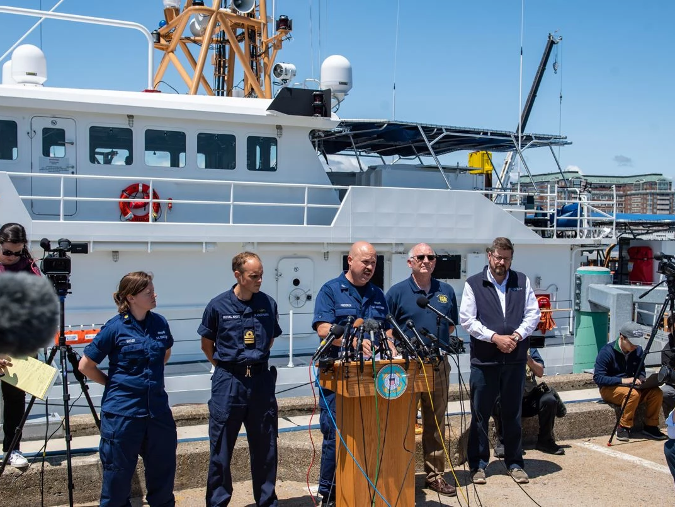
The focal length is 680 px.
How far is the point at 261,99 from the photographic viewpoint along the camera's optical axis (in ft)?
34.9

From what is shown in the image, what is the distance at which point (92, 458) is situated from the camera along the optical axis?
4.82 meters

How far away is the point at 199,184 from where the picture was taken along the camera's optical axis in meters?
9.76

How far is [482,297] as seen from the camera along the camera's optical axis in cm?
537

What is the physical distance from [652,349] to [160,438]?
7.68m

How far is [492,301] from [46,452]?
11.4 ft

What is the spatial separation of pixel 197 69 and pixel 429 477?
890cm

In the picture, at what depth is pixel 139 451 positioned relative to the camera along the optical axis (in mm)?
4082

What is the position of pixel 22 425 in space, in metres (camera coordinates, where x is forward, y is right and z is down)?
(4.23, -1.95, 1.06)

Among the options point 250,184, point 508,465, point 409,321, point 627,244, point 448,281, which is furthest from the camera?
point 627,244

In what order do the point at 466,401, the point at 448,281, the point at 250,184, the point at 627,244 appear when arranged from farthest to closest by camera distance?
the point at 627,244, the point at 448,281, the point at 250,184, the point at 466,401

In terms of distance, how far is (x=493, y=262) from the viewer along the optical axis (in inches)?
211

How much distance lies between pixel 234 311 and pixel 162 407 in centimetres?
75

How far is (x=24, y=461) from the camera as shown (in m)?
4.57

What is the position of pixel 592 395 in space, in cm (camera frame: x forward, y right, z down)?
(704, 264, 147)

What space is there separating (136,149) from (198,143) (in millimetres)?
862

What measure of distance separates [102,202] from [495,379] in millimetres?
6352

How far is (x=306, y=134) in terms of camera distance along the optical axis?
34.1 ft

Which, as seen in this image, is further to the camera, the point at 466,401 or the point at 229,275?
the point at 229,275

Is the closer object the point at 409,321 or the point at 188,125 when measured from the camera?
the point at 409,321

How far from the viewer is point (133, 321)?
13.3 feet

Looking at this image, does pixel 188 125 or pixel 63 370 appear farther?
pixel 188 125

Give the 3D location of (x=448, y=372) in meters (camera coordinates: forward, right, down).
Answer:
(5.26, 0.86, 0.92)
